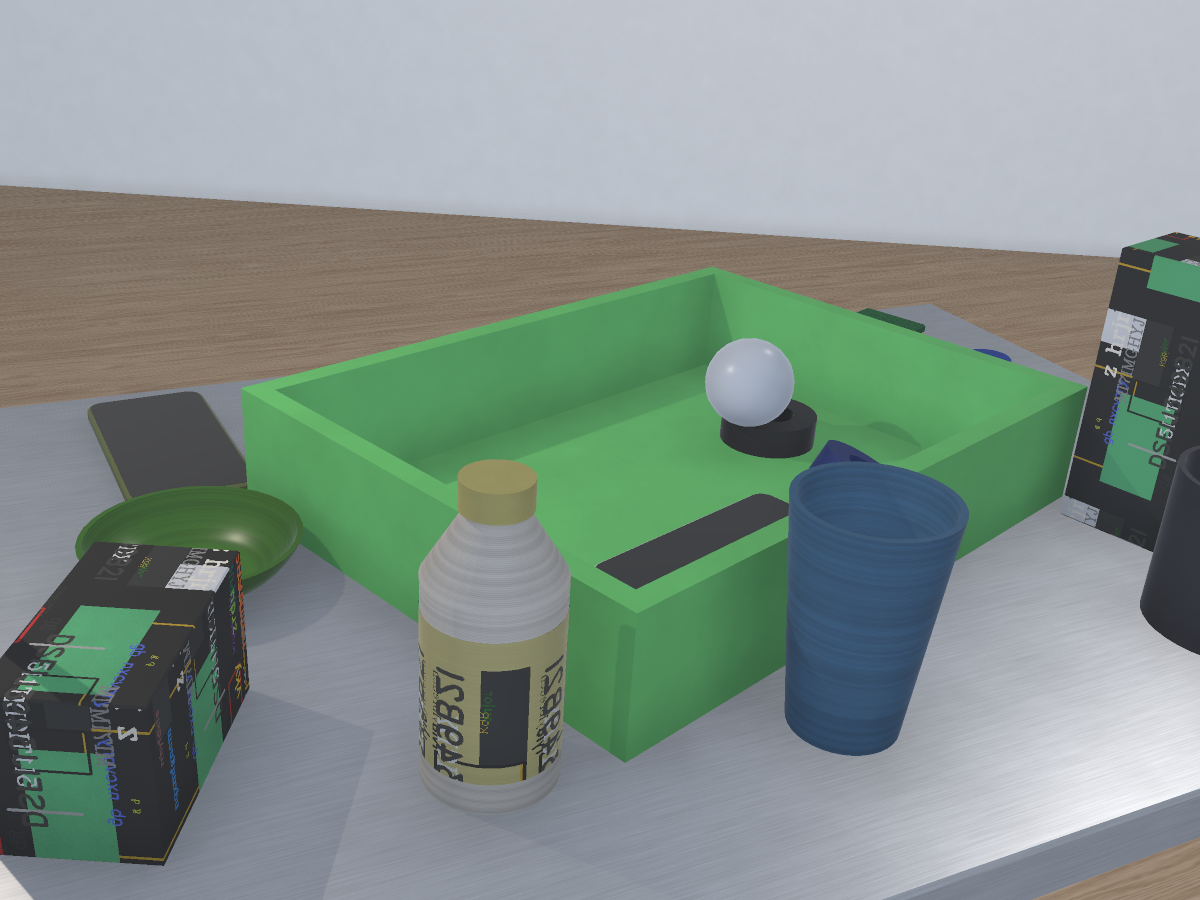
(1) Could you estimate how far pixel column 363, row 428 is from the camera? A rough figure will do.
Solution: In camera coordinates, pixel column 363, row 428 has a depth of 76 centimeters.
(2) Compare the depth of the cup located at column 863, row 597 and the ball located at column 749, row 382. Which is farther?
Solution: When the cup located at column 863, row 597 and the ball located at column 749, row 382 are compared by camera distance, the farther is the ball.
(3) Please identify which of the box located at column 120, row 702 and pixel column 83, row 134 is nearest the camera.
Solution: Comparing the box located at column 120, row 702 with pixel column 83, row 134, the nearer to the camera is the box located at column 120, row 702.
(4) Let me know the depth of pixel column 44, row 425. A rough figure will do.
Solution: Relative to the camera, pixel column 44, row 425 sits at a depth of 82 centimeters.
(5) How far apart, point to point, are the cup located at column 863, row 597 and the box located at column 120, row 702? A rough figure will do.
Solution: The distance of the cup located at column 863, row 597 from the box located at column 120, row 702 is about 28 centimeters.
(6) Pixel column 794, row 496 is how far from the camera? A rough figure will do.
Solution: The range from the camera to pixel column 794, row 496 is 53 centimeters.
